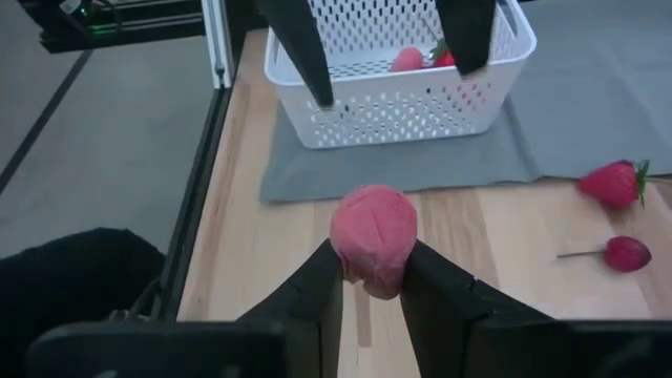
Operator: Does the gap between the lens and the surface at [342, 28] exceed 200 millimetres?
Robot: yes
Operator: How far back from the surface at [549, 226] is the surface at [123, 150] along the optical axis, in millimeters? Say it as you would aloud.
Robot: nine hundred twenty-three millimetres
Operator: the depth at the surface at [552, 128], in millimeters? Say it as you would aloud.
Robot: two hundred ninety-one millimetres
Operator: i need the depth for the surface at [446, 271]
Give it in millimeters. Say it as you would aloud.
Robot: seventy-eight millimetres
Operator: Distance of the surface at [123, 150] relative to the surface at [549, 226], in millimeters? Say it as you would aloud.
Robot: one thousand three hundred one millimetres
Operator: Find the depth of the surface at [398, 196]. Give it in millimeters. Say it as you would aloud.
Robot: ninety-five millimetres
